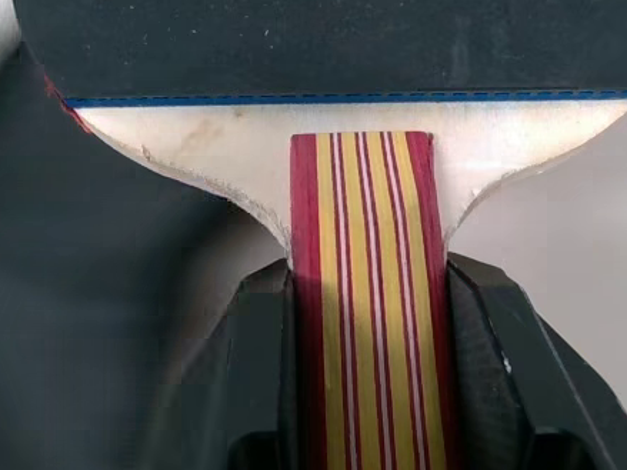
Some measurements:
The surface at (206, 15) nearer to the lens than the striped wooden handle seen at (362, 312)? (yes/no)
No
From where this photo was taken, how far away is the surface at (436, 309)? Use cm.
About 8 cm
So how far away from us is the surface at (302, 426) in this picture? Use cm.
About 8 cm
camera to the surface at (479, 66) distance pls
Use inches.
About 4 in
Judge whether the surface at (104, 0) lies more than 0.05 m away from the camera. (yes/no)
Yes
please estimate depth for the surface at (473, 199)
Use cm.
About 10 cm
